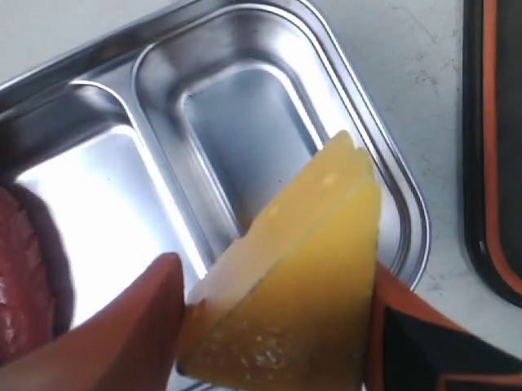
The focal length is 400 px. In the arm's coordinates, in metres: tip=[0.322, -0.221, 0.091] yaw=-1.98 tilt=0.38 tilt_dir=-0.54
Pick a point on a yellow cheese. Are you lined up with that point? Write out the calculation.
Yellow cheese: at (297, 285)
Going straight down, the gripper lands at: (265, 284)
Gap right in the picture ≈ 0.006 m
Gap up in the picture ≈ 0.007 m
Picture right, in the arm's axes = (cos(yaw), sin(yaw)) = (cos(-1.98), sin(-1.98)) = (-0.398, -0.917)
Picture up, in the arm's axes = (-sin(yaw), cos(yaw)) = (0.917, -0.398)
Move = gap right × picture right + gap up × picture up = 0.006 × (-0.398, -0.917) + 0.007 × (0.917, -0.398) = (0.004, -0.008) m
Goal = tip + move = (0.322, -0.221) + (0.004, -0.008) = (0.326, -0.229) m
Distance to move = √(0.004² + (-0.008)²) = 0.009 m
Lined up (within 0.02 m)? 0.009 < 0.02, so yes
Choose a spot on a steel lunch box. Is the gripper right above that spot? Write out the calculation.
Steel lunch box: at (404, 214)
Going straight down, the gripper lands at: (265, 284)
Gap right in the picture ≈ 0.060 m
Gap up in the picture ≈ 0.018 m
Picture right, in the arm's axes = (cos(yaw), sin(yaw)) = (cos(-1.98), sin(-1.98)) = (-0.398, -0.917)
Picture up, in the arm's axes = (-sin(yaw), cos(yaw)) = (0.917, -0.398)
Move = gap right × picture right + gap up × picture up = 0.060 × (-0.398, -0.917) + 0.018 × (0.917, -0.398) = (-0.007, -0.062) m
Goal = tip + move = (0.322, -0.221) + (-0.007, -0.062) = (0.315, -0.283) m
Distance to move = √((-0.007)² + (-0.062)²) = 0.062 m
Lined up (within 0.02 m)? 0.062 ≥ 0.02, so no
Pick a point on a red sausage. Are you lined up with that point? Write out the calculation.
Red sausage: at (19, 277)
Going straight down, the gripper lands at: (265, 284)
Gap right in the picture ≈ -0.113 m
Gap up in the picture ≈ -0.014 m
Picture right, in the arm's axes = (cos(yaw), sin(yaw)) = (cos(-1.98), sin(-1.98)) = (-0.398, -0.917)
Picture up, in the arm's axes = (-sin(yaw), cos(yaw)) = (0.917, -0.398)
Move = gap right × picture right + gap up × picture up = -0.113 × (-0.398, -0.917) + (-0.014) × (0.917, -0.398) = (0.032, 0.109) m
Goal = tip + move = (0.322, -0.221) + (0.032, 0.109) = (0.354, -0.112) m
Distance to move = √(0.032² + 0.109²) = 0.114 m
Lined up (within 0.02 m)? 0.114 ≥ 0.02, so no
